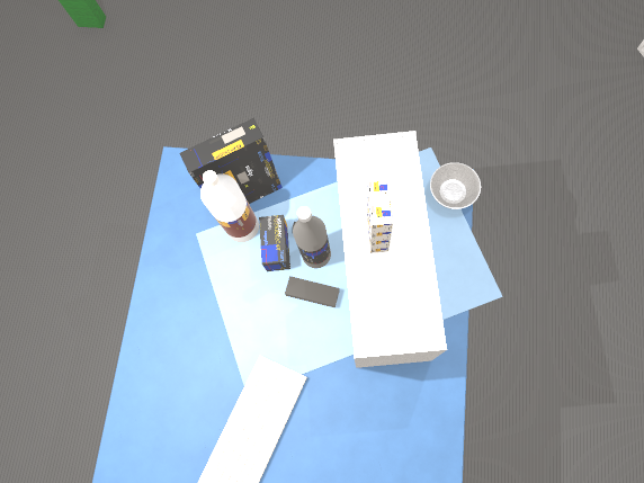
Please tell me the depth of the bowl at 455,186 as seen from the camera. Roughly is fine. Its depth is about 1.4 metres.
Please tell me the depth of the block at 312,292 as seen from the camera. Roughly is fine. Its depth is about 1.3 metres.
Please tell me the depth of the box at 274,243 as seen from the camera. Roughly is fine. Its depth is about 1.3 metres.
Please tell me the depth of the spot at 285,239 as seen from the camera. Roughly is fine. Its depth is about 1.3 metres.
Please tell me the depth of the spot at 383,248 as seen from the camera. Roughly is fine. Its depth is about 1.1 metres.
Please tell me the depth of the spot at 411,196 as seen from the camera. Roughly is fine. Its depth is about 1.1 metres.
Estimate the camera's range to the spot at 43,450. Roughly is fine. 1.8 metres, roughly.
From where this photo was taken, how far away is the spot at 149,318? Roughly is fine. The depth is 1.3 metres.
